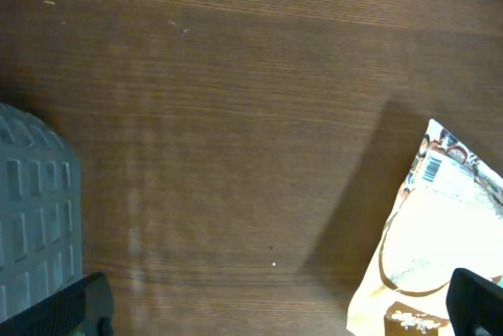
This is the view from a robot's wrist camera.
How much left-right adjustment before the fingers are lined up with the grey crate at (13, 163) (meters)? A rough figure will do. From here, 0.17 m to the left.
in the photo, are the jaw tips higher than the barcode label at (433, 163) No.
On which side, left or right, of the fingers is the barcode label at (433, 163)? It's right for the barcode label at (433, 163).
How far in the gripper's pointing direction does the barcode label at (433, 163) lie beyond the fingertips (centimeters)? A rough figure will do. Something like 22 cm.
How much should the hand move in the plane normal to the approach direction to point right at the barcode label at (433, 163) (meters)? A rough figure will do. It's 0.14 m to the right and 0.07 m down.
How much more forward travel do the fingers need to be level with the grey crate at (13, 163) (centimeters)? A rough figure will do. Around 12 cm forward.
